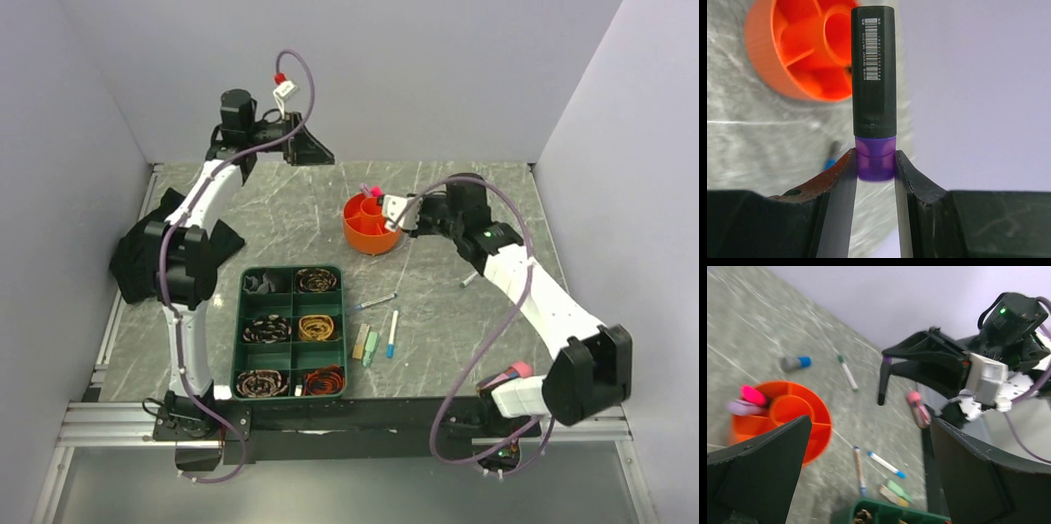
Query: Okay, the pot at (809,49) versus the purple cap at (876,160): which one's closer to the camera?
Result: The purple cap.
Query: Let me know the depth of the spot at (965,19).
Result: About 16 inches.
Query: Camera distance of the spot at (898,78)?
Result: About 20 inches.
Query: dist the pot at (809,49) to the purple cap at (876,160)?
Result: About 7 inches.
